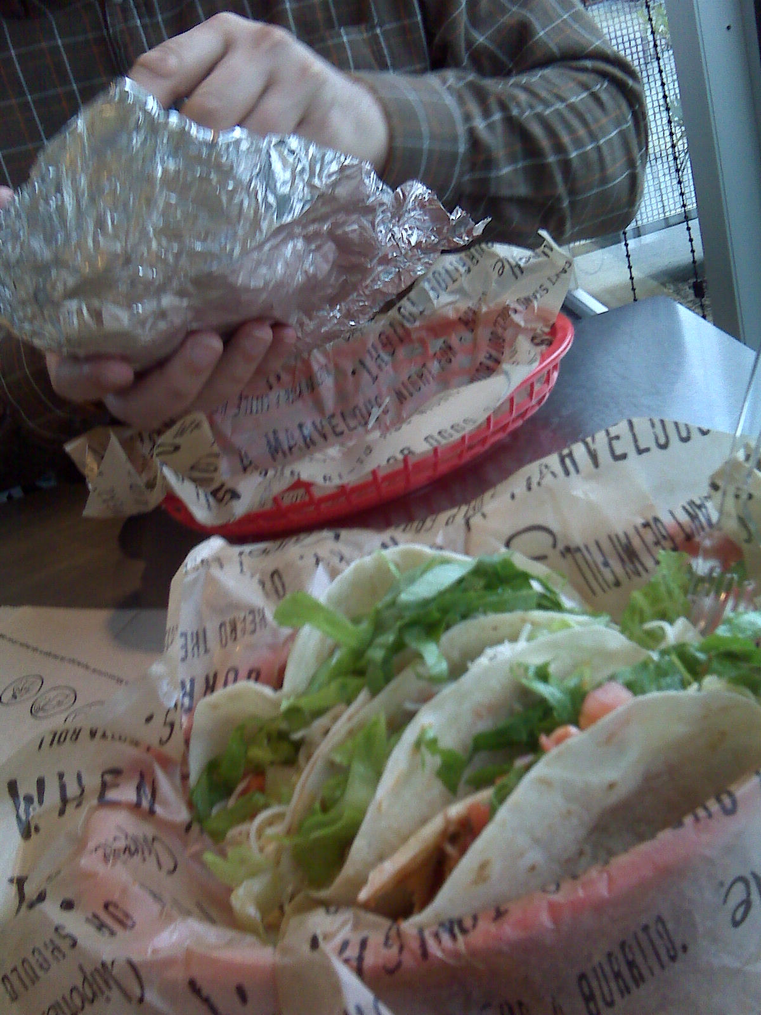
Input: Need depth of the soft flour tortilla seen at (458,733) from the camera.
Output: About 33.0 cm.
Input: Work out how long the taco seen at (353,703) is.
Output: About 14.5 cm.
